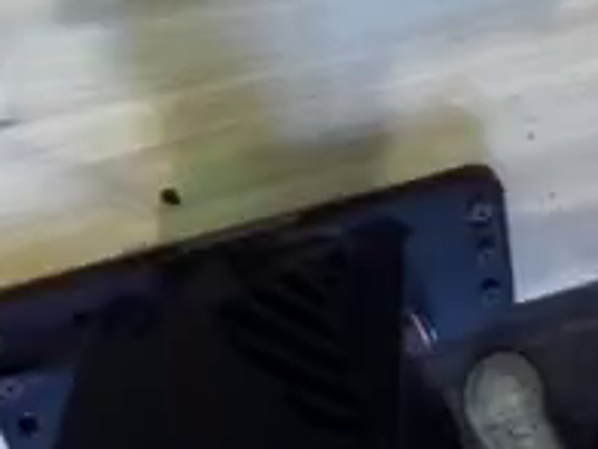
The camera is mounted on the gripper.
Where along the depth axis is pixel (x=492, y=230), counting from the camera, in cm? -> about 41.6 cm
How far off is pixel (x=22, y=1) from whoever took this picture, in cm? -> about 35.3 cm
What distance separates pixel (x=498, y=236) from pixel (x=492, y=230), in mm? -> about 4 mm
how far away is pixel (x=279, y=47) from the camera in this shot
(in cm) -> about 37.6 cm
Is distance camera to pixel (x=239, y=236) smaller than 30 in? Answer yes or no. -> yes
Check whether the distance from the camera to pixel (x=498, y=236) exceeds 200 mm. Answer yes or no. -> yes
